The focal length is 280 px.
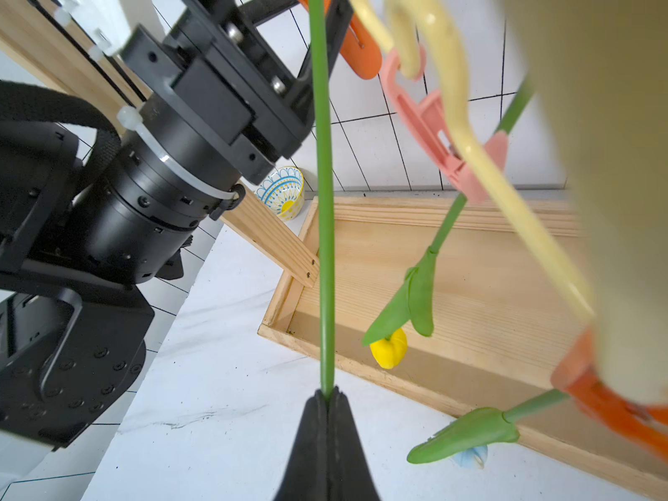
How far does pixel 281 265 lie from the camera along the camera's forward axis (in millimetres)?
402

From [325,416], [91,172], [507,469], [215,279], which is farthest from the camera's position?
[215,279]

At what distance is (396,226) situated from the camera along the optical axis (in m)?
0.447

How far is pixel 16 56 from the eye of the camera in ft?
0.561

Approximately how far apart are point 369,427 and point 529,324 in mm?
215

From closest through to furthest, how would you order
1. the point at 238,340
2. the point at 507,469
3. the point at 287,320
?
1. the point at 507,469
2. the point at 287,320
3. the point at 238,340

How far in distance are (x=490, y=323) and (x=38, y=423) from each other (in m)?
0.383

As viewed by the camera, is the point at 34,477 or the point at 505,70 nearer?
the point at 505,70

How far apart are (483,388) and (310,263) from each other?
0.274 m

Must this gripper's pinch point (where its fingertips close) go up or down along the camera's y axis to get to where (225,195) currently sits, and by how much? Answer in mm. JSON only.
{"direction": "up", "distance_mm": 79}

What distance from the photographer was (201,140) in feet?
0.424

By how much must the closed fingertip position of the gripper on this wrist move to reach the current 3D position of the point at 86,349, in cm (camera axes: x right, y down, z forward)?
(-11.6, -0.7, 3.4)

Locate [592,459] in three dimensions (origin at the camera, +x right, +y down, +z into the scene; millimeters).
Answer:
(198, 149, 220)

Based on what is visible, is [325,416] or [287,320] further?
[287,320]

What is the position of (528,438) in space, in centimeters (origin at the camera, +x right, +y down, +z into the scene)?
(16.3, 14.7, 24.0)

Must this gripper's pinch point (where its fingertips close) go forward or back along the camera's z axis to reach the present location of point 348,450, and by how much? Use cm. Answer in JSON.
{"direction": "back", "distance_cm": 2.7}

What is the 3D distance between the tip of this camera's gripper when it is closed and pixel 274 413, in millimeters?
358

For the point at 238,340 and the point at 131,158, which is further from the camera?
the point at 238,340

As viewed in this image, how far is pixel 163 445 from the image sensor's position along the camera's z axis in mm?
456

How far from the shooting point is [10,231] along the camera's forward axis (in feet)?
0.349

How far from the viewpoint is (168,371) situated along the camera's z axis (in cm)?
52.7

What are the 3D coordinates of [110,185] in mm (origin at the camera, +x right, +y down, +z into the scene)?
(-104, -28, 126)

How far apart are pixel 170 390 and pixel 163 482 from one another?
0.129 m

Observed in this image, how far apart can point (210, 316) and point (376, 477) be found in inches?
15.37

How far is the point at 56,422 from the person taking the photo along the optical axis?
0.135 metres

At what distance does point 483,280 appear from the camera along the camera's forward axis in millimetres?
357

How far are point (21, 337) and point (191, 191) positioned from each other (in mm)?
103
